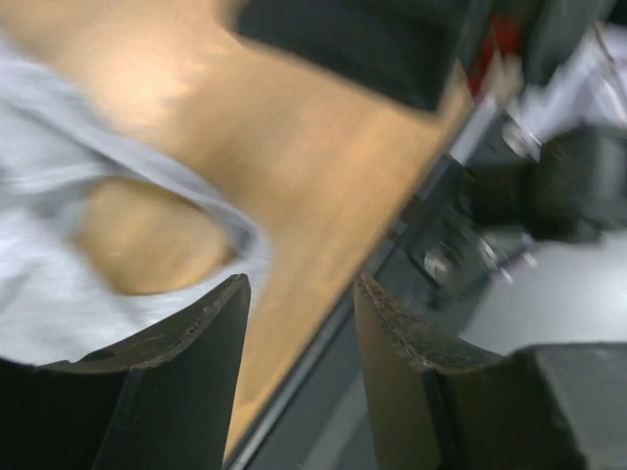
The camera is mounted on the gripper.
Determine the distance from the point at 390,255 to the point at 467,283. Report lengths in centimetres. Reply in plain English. The distance separating the point at 390,255 and the point at 467,283 is roughly 10.3 centimeters.
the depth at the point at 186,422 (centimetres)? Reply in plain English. The depth of the point at 186,422 is 6.9 centimeters.
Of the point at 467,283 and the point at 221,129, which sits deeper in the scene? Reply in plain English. Of the point at 467,283 and the point at 221,129, the one farther from the camera is the point at 467,283.
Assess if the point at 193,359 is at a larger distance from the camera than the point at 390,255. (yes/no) No.
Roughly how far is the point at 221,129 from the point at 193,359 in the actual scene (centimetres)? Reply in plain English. Going straight from the point at 221,129 to the point at 193,359 covers 21.1 centimeters.
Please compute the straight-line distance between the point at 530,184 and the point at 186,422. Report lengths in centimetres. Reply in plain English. Going straight from the point at 530,184 to the point at 186,422 covers 31.5 centimeters.
